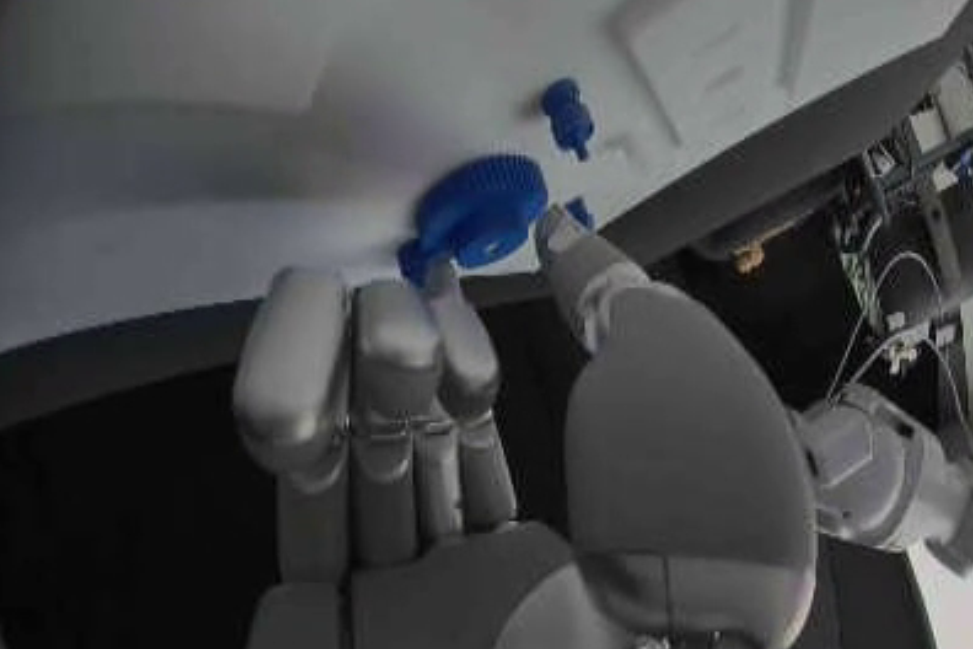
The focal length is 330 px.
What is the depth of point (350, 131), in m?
0.078
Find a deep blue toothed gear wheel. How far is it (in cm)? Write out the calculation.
Pixel: (480, 212)
Edge pixels: (418, 233), (546, 190)
Size in the image = √((546 - 418)² + (233 - 190)²) = 135 px
Real size ≈ 5.5 cm
Depth = focal length × real size / size in the image = 330 × 5.5 / 135 = 13.4 cm
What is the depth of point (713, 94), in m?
0.114
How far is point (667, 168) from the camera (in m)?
0.192
